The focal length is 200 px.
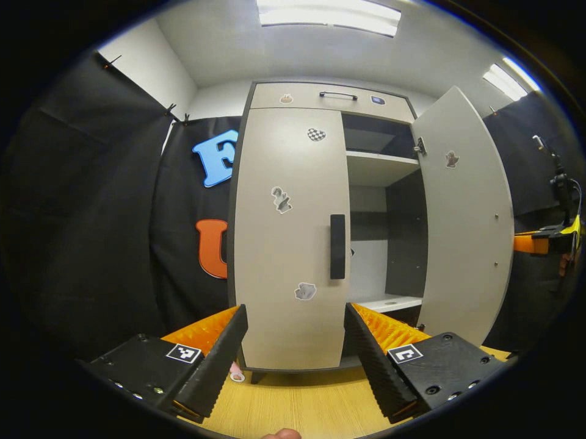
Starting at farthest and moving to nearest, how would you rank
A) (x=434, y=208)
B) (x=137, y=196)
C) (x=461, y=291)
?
(x=137, y=196)
(x=434, y=208)
(x=461, y=291)

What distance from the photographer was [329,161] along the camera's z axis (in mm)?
427

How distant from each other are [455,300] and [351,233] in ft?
1.47

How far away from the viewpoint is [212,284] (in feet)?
2.62

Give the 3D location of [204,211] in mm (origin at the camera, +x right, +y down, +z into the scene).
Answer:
(-420, -41, 856)

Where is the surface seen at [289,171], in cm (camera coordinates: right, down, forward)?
(-0.8, -12.2, 42.2)

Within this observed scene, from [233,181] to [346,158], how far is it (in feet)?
0.88

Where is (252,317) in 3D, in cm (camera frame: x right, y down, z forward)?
(-9.6, 25.5, 39.2)

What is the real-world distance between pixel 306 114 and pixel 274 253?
0.40 m

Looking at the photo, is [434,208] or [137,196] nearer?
[434,208]

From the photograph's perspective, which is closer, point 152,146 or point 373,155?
point 373,155

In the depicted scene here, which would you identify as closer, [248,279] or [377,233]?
[248,279]

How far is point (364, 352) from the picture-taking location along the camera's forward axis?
8.4 cm

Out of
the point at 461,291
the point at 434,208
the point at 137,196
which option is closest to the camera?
the point at 461,291

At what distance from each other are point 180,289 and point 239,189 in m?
0.71

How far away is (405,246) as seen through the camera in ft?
1.83

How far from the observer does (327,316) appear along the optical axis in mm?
389

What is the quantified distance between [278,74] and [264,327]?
2.00m

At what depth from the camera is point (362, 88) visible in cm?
46.3

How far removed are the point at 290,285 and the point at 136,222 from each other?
730 millimetres

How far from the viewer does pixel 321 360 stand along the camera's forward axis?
38.2 cm

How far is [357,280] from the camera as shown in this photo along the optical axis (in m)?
0.68

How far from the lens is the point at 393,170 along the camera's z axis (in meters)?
0.51
